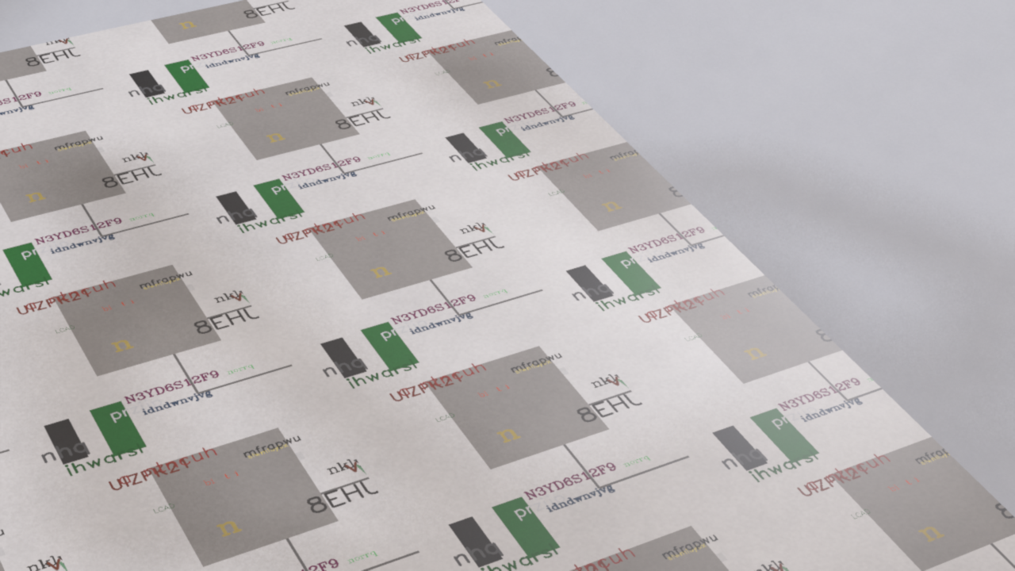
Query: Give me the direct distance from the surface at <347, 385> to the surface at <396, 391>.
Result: around 0.009 m
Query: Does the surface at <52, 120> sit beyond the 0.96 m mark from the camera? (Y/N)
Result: N
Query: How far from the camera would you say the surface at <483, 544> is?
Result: around 0.301 m
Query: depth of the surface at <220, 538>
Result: around 0.300 m
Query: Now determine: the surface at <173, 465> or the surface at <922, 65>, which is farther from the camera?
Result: the surface at <922, 65>
